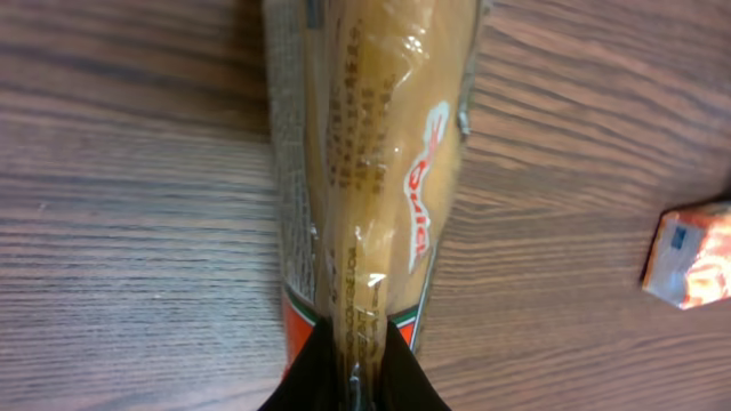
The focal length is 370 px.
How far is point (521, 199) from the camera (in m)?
0.171
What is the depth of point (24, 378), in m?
0.129
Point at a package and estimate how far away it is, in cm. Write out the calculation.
Location: (689, 266)
Opposite edges: (687, 208), (687, 308)
Apparent size = 308 − 208 = 100 px
Real size ≈ 5.9 cm
Distance = focal length × real size ÷ apparent size = 370 × 5.9 ÷ 100 = 21.8 cm
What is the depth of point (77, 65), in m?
0.100
